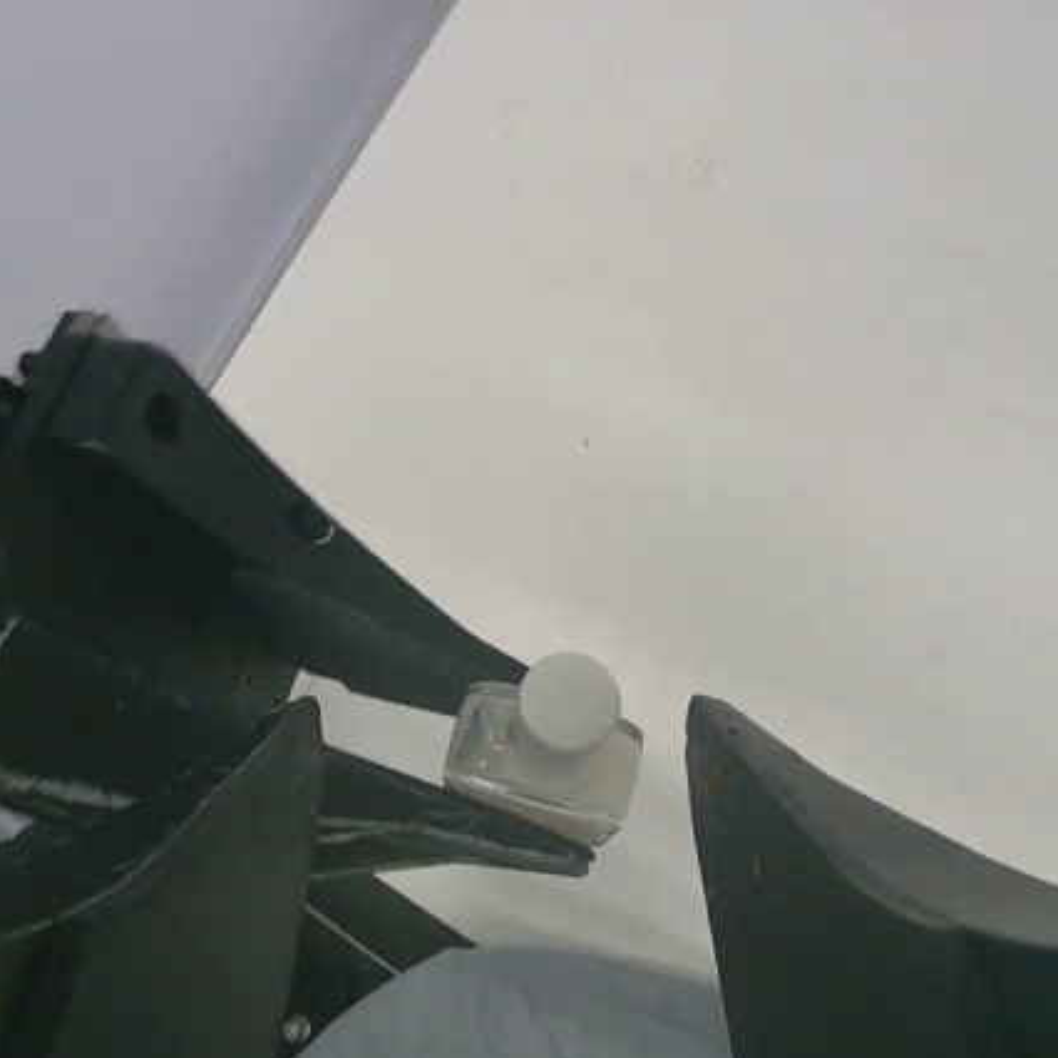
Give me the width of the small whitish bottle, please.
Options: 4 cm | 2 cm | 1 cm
4 cm
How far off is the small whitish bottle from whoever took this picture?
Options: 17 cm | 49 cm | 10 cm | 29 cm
17 cm
